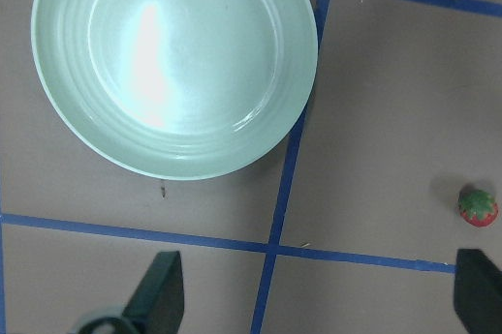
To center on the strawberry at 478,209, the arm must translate right.
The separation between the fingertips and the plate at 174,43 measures 9 inches.
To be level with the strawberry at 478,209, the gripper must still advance 8 inches.
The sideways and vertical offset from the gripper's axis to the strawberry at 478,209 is 6 inches to the right and 2 inches down.
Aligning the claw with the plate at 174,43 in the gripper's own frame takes 4 inches to the left and 3 inches up.
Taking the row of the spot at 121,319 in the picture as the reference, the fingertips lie above it.
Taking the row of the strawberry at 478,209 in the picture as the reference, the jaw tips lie below it.
